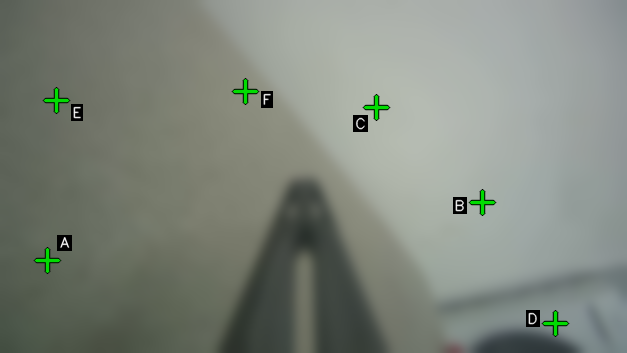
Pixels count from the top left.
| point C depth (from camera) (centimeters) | 60.7 |
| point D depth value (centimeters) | 83.5 |
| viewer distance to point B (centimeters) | 74.0 |
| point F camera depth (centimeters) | 32.9 |
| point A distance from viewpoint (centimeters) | 11.2 |
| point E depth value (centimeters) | 14.3 |
